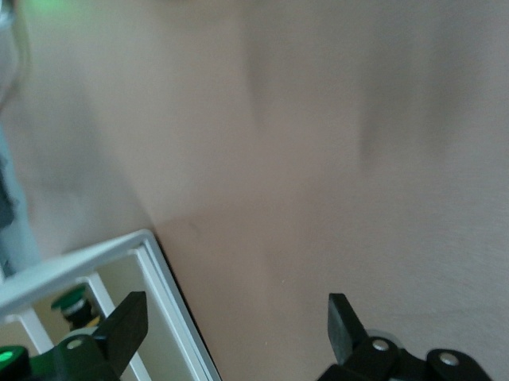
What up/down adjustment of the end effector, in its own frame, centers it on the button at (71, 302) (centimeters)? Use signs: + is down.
8.0
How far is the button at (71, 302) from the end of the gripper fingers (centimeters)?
28.5
